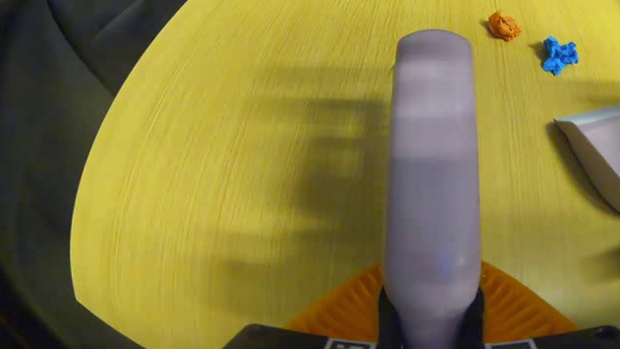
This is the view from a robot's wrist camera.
**Question:** Estimate the true distance between point (218,4) and point (178,209).
**Answer:** 12.0 inches.

**Question:** Estimate the true distance between point (603,73) and point (253,310).
**Answer:** 17.8 inches.

**Question:** Estimate the true distance between point (445,261) and point (192,155).
**Answer:** 9.7 inches.

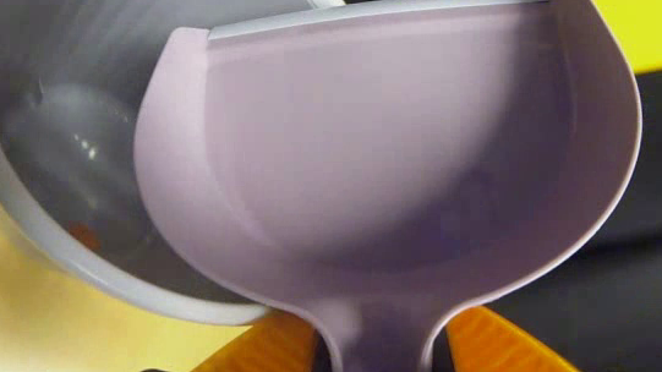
**Question:** Estimate the true distance between point (450,244) and point (335,127).
**Answer:** 2.8 inches.

**Question:** Estimate the true distance between point (587,32) and point (422,33).
**Answer:** 2.9 inches.

**Question:** Estimate the true distance between point (389,250) and point (290,206).
**Answer:** 1.8 inches.

